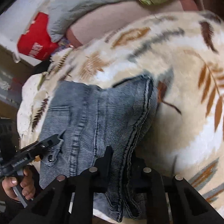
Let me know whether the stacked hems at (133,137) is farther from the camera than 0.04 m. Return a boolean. true
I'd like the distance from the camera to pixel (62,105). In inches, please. Pixel (62,105) sits about 7.3 in away.
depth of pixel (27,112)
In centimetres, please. It's about 51.8 cm away.
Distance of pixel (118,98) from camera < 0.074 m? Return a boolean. false
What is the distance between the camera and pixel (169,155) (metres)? Pixel (169,155) sits about 0.107 m away.
